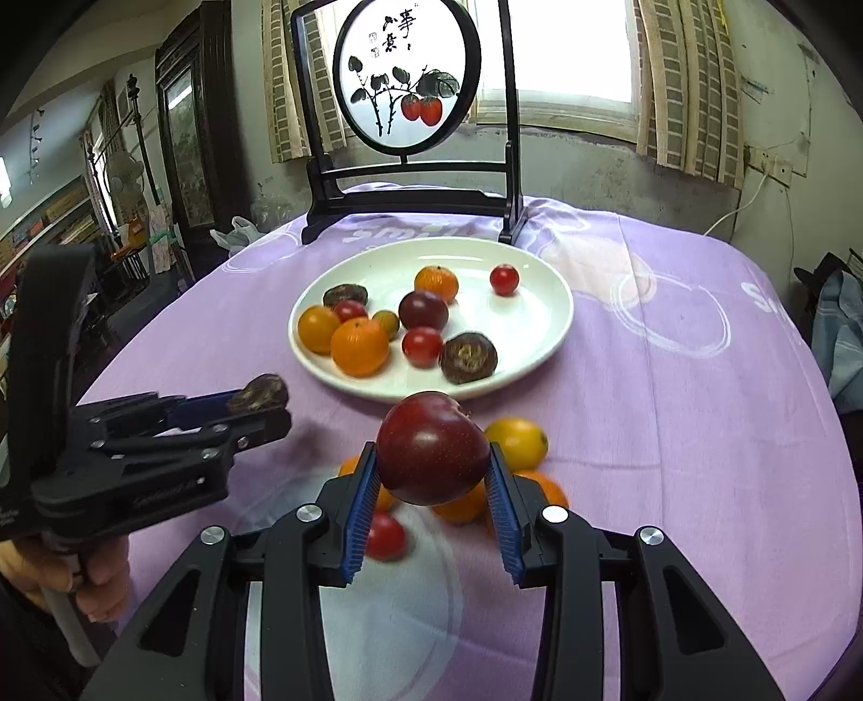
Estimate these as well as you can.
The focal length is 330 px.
Q: Is the width of the red tomato at (420, 344) larger than 4 centimeters? Reply YES or NO.
A: NO
Q: how far and which way, in camera directions (left/right, up/down, forward/back), is the white plate at (526, 324) from the red tomato at (420, 344)? Round it.
A: 9 centimeters to the right / 2 centimeters up / 4 centimeters forward
